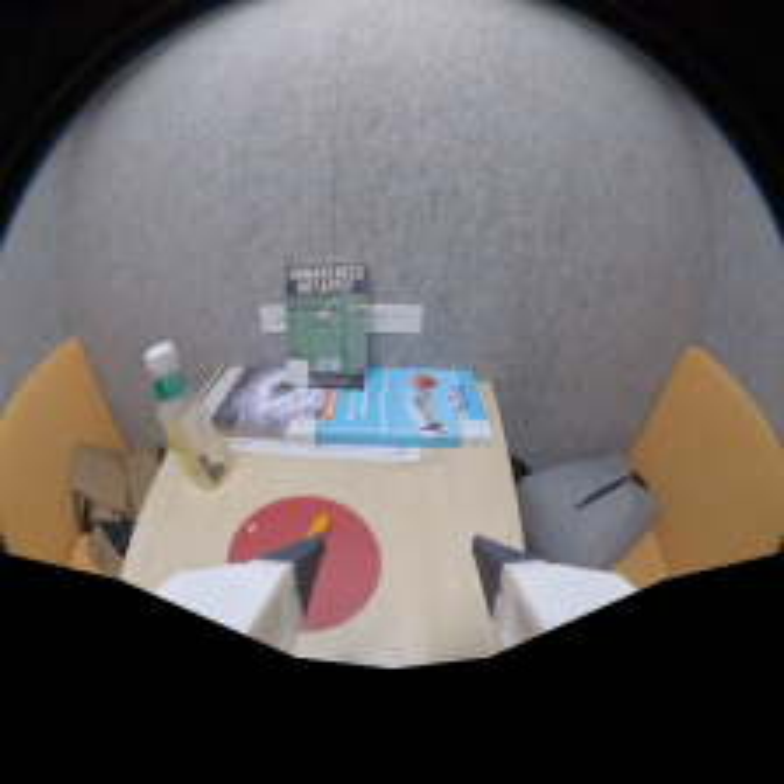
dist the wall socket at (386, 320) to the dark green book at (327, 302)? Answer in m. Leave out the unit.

0.109

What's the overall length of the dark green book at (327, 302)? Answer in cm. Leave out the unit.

20.0

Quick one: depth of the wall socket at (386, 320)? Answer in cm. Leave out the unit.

52.3

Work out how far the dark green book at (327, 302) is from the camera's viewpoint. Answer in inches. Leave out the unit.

18.7

